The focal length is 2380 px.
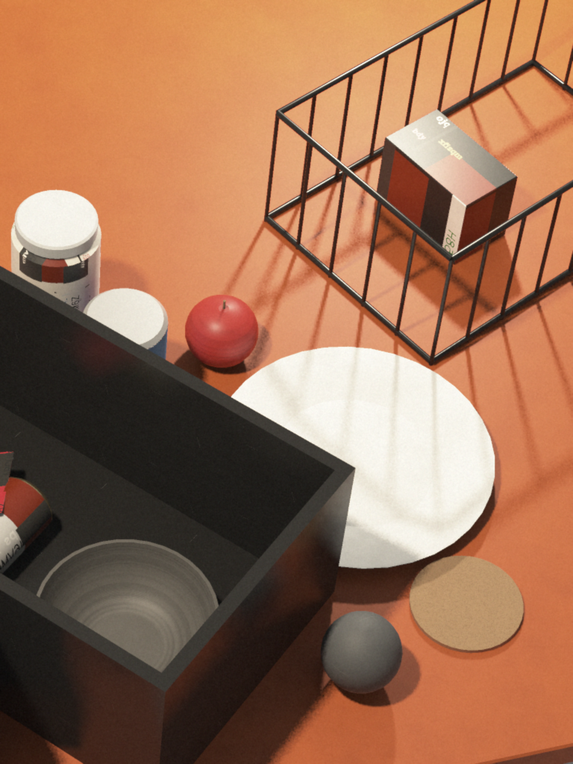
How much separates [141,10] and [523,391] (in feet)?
2.006

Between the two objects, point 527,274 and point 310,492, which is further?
point 527,274

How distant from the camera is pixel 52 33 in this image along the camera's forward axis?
2.428m

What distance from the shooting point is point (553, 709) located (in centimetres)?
195.1

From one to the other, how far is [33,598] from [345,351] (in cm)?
49.6

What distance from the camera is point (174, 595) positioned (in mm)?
1967

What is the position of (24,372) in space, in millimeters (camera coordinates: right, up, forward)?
(-226, 8, 2047)

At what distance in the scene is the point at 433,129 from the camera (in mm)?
2267

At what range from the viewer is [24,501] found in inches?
77.75

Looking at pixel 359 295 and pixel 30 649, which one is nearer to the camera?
pixel 30 649

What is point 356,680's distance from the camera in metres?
1.905

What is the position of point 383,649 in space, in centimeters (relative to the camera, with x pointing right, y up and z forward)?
(7.8, -21.4, 190.3)

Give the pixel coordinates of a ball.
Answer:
[361, 652]

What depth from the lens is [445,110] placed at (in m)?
2.393

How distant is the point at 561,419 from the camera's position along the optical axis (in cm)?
215.3

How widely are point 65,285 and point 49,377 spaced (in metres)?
0.088

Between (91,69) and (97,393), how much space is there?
513 mm

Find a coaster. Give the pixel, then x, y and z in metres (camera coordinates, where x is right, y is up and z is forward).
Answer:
(465, 603), at (0.152, -0.188, 2.007)
